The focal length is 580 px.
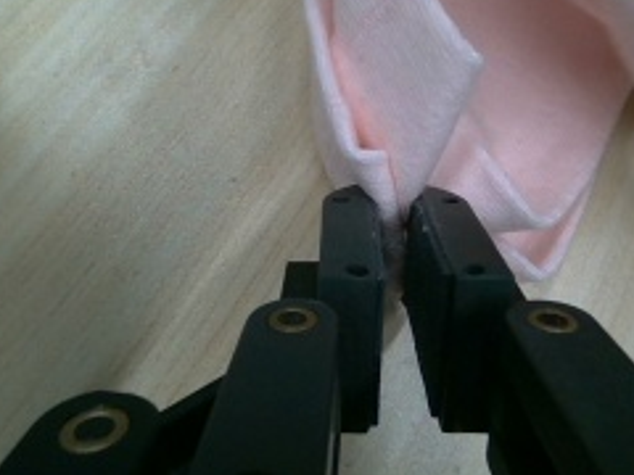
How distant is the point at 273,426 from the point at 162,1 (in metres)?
0.102

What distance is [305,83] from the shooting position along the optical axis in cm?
12.2

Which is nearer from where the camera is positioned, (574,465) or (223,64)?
(574,465)

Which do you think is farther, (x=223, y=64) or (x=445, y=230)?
(x=223, y=64)

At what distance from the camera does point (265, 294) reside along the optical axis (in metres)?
0.111

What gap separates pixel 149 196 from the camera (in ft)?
0.366

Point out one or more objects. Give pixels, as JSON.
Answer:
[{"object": "pink sock", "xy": [479, 91]}]

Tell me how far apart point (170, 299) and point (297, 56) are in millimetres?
57

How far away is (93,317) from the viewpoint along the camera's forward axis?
105mm

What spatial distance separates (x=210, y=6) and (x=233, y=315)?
0.215 feet

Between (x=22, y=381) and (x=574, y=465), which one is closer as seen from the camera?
(x=574, y=465)

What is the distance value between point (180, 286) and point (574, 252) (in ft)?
0.272

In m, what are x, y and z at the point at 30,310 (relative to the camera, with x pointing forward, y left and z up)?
(0.104, 0.050, -0.013)

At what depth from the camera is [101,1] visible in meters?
0.119

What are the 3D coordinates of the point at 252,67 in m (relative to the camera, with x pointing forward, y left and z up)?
(0.121, 0.013, 0.036)

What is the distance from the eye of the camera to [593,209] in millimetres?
126

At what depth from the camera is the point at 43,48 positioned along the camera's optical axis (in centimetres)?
11.5

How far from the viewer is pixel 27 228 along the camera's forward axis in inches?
4.20
